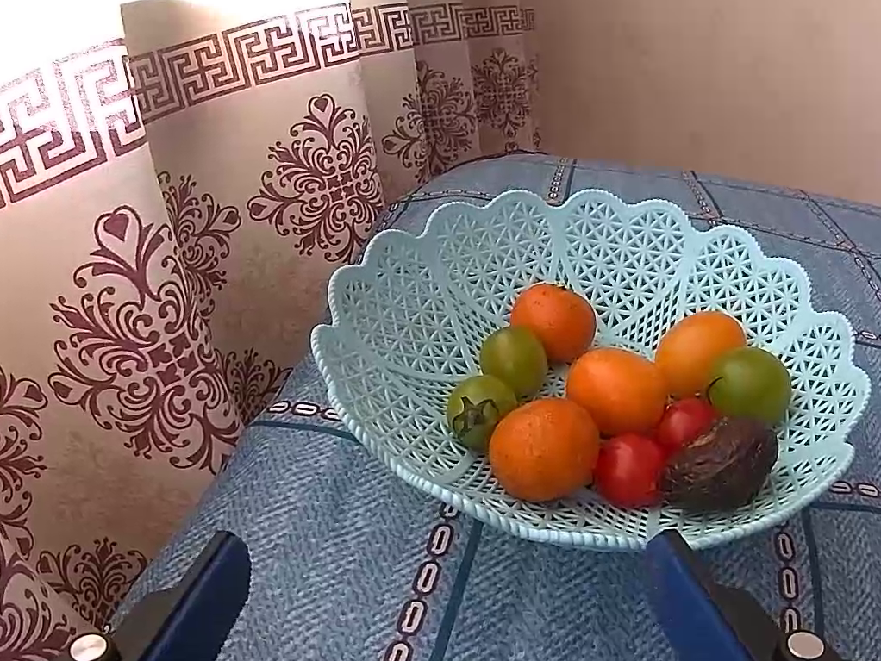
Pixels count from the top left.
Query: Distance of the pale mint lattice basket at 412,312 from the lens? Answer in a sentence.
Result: From the viewpoint of this photo, the pale mint lattice basket at 412,312 is 24.9 cm away.
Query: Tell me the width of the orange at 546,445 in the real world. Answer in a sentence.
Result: From the image, the width of the orange at 546,445 is estimated at 3.8 cm.
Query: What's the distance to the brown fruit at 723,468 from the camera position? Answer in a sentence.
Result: The range from the camera to the brown fruit at 723,468 is 14.2 cm.
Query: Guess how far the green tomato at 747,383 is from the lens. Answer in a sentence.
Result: Seen from the camera, the green tomato at 747,383 lies at a depth of 17.6 cm.
